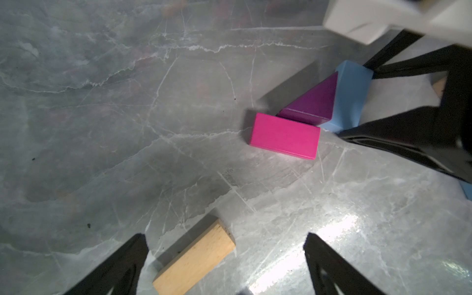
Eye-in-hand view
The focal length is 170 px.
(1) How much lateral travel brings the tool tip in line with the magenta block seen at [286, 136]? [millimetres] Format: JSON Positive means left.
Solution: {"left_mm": -52}
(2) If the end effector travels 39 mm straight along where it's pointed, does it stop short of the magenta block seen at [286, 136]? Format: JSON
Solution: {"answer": true}
